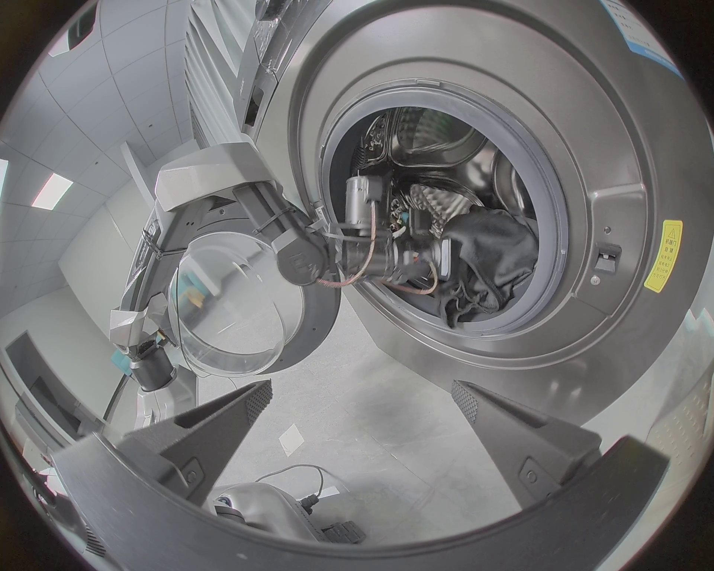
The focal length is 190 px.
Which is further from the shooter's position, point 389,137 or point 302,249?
point 389,137

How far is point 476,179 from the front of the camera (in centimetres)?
33.0

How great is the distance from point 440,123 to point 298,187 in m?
0.327

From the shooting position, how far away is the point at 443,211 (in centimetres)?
46.6

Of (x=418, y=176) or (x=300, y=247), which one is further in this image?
(x=418, y=176)

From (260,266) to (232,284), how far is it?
7.1cm

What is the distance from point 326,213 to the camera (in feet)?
1.050

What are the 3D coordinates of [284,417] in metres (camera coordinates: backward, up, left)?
(-0.630, -0.511, 0.282)

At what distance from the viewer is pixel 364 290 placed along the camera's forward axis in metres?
0.432

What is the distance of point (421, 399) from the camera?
490mm

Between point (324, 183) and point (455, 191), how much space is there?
0.322 m

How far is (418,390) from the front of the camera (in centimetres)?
51.6

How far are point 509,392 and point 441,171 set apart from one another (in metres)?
0.473

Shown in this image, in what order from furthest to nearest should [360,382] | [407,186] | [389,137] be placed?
[360,382] > [407,186] > [389,137]

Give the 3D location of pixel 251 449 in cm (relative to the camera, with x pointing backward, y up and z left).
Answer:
(-55.2, -64.5, 41.7)

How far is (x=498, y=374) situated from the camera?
0.240 metres

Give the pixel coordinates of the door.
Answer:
(238, 304)

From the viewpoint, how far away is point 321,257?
0.219 metres

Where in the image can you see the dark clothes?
(495, 255)
